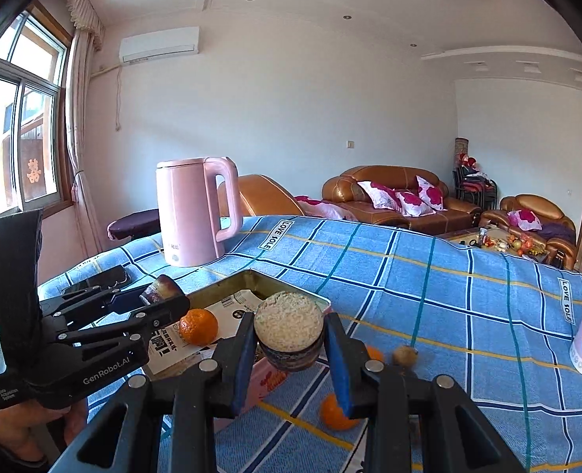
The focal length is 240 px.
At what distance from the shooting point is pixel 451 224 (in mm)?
2316

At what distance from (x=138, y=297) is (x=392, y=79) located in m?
3.637

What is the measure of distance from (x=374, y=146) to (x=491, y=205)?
216.8 cm

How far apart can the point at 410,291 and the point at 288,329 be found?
0.286 metres

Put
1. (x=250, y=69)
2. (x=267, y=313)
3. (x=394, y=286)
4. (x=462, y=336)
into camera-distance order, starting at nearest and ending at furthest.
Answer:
(x=267, y=313) → (x=462, y=336) → (x=394, y=286) → (x=250, y=69)

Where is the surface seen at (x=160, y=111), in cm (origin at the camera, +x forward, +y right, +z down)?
(180.8, -119.9, -119.5)

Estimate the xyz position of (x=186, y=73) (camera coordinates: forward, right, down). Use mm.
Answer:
(1781, -985, -1595)

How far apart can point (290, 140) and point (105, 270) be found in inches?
90.39

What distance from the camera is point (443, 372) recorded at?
18.7cm

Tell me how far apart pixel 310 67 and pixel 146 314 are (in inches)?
112.35

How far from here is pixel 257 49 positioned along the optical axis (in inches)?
76.67

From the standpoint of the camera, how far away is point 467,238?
1460mm

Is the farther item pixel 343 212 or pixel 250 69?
pixel 250 69

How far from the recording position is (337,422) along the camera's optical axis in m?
0.141

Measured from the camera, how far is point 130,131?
1.735 meters

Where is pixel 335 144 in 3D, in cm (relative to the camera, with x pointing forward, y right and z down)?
(259.0, 50.0, -105.9)

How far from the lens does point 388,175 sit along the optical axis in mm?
2670

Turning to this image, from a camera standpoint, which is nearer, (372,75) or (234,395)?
(234,395)

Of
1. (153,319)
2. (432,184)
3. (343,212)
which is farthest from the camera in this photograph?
(432,184)

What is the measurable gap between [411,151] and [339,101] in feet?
4.389

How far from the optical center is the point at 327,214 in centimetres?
151.2

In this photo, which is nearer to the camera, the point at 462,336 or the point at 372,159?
the point at 462,336

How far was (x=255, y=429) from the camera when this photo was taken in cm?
15.0
